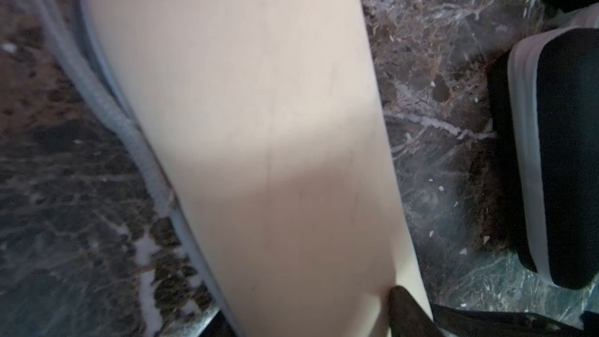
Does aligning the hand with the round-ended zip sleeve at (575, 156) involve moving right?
yes

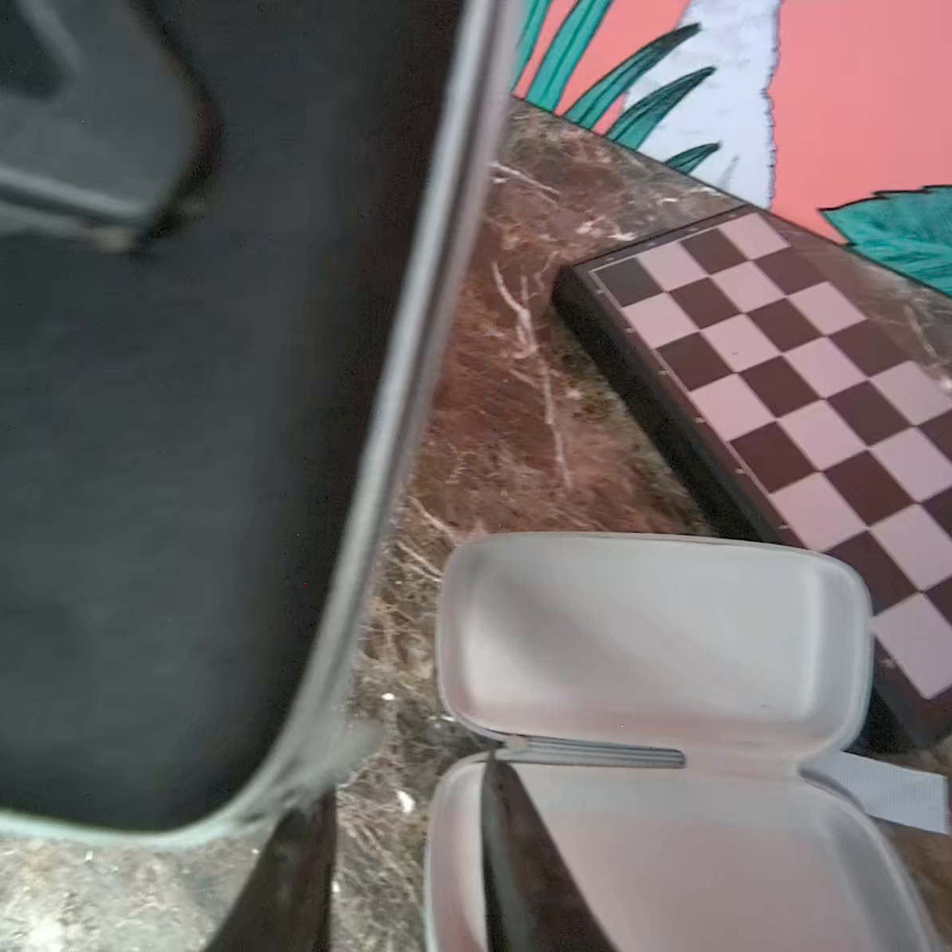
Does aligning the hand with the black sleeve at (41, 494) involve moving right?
no

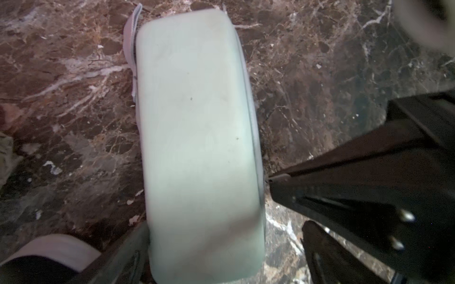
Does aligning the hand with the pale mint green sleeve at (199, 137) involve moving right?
no

